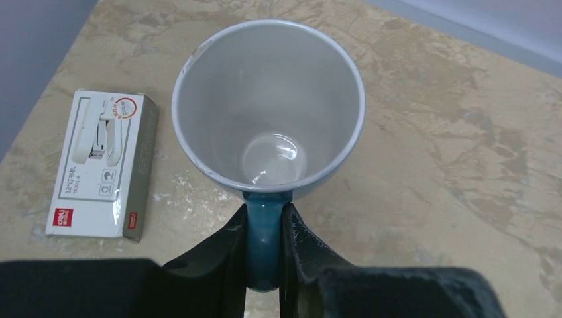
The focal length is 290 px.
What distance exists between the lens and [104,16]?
10.71 inches

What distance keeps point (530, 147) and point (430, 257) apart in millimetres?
154

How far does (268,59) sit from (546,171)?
306mm

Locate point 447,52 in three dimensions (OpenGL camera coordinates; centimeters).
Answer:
(16.8, 11.4, -29.2)

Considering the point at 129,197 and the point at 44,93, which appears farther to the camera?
the point at 44,93

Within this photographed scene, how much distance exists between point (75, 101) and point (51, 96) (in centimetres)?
6.0

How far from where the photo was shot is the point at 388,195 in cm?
25.8

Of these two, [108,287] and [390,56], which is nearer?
[108,287]

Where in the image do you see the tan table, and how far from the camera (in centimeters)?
[450,152], 27.1 centimeters

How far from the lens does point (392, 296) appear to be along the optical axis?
31 millimetres

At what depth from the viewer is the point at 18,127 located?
0.819 ft

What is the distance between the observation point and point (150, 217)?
23.9cm

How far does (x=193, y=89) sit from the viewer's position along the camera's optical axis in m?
0.113

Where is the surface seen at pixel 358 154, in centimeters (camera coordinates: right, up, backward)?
(6.8, 0.7, -26.3)

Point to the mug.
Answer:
(269, 99)

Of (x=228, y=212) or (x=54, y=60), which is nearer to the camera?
(x=228, y=212)

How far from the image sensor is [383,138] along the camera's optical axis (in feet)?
0.880

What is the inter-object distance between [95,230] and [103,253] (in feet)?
0.131

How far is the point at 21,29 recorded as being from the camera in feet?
0.801
